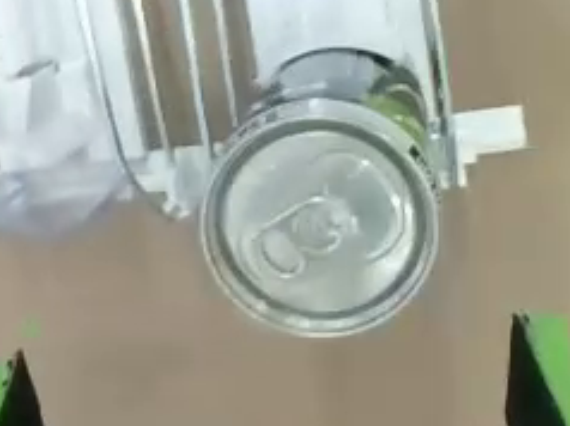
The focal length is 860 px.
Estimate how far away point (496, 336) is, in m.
0.350
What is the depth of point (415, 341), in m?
0.356
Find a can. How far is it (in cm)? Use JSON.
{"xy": [319, 214], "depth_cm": 19.3}
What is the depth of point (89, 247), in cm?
36.7
